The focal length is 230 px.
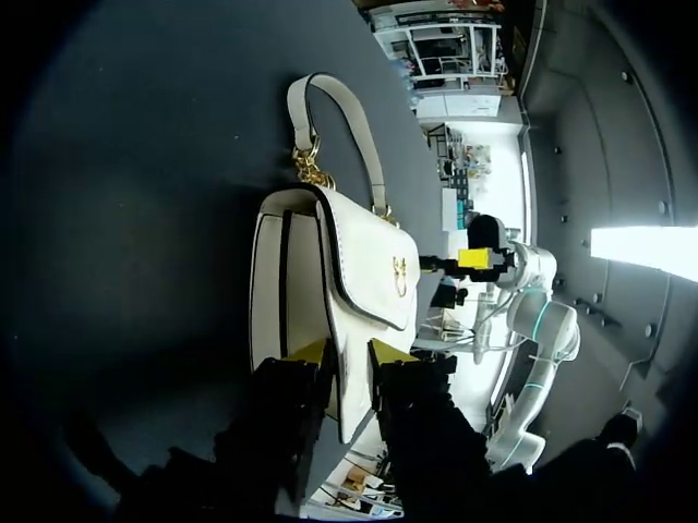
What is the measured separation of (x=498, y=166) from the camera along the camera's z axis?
4.328m

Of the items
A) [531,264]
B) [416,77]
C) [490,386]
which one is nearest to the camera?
[531,264]

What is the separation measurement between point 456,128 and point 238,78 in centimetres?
595.4

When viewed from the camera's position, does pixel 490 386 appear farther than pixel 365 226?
Yes

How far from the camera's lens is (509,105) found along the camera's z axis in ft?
11.485

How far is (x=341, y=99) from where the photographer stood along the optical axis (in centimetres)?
18.3

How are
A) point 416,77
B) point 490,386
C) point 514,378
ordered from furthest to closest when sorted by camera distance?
1. point 490,386
2. point 514,378
3. point 416,77

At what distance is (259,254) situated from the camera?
0.389ft

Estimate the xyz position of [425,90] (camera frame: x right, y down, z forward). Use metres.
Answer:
(1.430, -3.132, 3.270)

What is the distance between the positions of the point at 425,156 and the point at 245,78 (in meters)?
0.771

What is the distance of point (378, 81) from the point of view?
300mm

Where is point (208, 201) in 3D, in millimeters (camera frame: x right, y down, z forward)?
(-68, -29, 95)

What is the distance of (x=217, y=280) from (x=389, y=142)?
1.141 ft

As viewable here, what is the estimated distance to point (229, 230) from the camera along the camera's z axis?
109 mm

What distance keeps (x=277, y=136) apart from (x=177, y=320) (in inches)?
4.89

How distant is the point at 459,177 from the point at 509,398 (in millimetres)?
5159

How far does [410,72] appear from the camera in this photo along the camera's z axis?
2674 millimetres

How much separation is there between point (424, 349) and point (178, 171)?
240.1cm

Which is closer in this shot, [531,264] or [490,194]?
[531,264]

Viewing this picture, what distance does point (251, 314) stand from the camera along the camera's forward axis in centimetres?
11.7

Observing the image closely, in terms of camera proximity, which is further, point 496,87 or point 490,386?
point 490,386

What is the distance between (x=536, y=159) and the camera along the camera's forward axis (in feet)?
12.140

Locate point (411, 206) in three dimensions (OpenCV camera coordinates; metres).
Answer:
(0.143, -0.121, 0.502)
